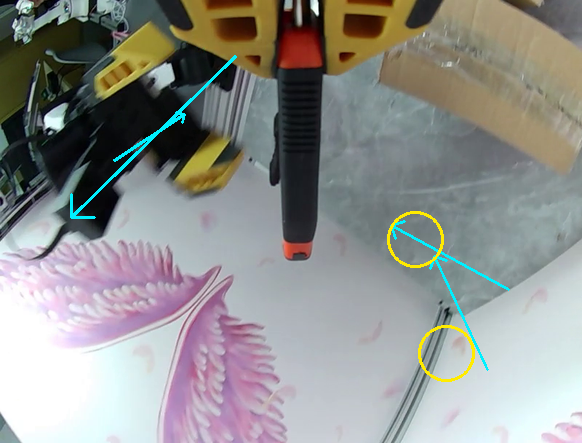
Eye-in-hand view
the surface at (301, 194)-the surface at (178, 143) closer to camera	surface at (301, 194)
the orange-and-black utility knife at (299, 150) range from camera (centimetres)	11
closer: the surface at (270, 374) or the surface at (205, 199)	surface at (270, 374)
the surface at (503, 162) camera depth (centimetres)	40
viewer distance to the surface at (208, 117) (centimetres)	72
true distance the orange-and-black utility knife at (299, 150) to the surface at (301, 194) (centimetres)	2
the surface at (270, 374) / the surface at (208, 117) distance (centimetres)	61
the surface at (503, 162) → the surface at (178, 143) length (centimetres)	46
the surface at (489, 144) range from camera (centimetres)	40
